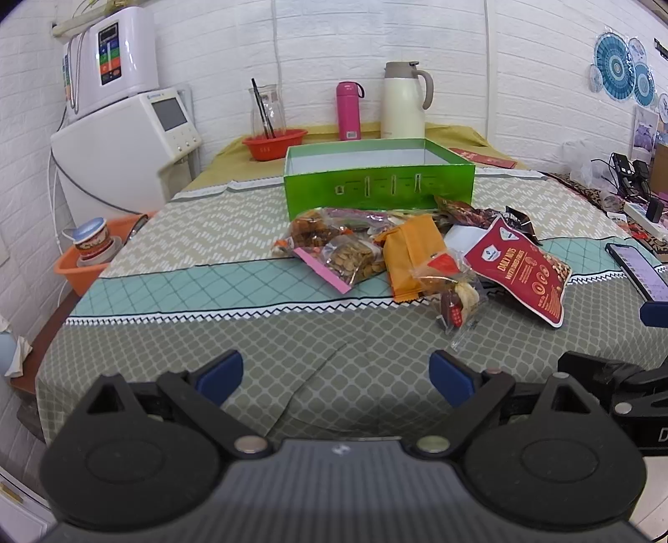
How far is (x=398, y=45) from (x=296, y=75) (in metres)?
0.32

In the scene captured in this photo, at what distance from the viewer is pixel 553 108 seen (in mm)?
821

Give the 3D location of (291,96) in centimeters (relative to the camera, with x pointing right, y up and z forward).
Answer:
(-16.0, 54.8, 81.6)

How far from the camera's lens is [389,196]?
16.63 inches

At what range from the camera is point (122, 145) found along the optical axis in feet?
2.04

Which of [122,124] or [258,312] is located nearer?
[258,312]

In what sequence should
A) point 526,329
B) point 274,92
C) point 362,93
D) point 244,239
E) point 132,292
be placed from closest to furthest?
1. point 526,329
2. point 132,292
3. point 244,239
4. point 274,92
5. point 362,93

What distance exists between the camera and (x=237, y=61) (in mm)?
731

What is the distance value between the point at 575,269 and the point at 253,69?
94.4 centimetres

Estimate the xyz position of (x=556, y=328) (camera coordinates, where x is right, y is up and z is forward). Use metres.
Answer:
(0.191, -0.046, 0.231)

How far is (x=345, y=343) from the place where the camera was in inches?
9.28

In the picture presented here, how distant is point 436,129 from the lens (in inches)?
34.31

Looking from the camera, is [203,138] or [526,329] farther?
[203,138]

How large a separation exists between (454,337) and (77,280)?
785mm

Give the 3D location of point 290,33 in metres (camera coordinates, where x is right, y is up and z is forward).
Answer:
(-0.158, 0.721, 0.698)

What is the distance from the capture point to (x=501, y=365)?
205 mm

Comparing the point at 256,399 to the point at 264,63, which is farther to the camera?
the point at 264,63

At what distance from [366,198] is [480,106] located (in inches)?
29.57

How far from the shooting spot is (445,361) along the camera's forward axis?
0.406 feet

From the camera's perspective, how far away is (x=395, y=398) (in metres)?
0.20

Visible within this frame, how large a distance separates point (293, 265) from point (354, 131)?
0.64 meters

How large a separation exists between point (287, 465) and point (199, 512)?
2.1cm

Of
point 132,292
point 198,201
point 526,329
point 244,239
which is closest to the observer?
point 526,329
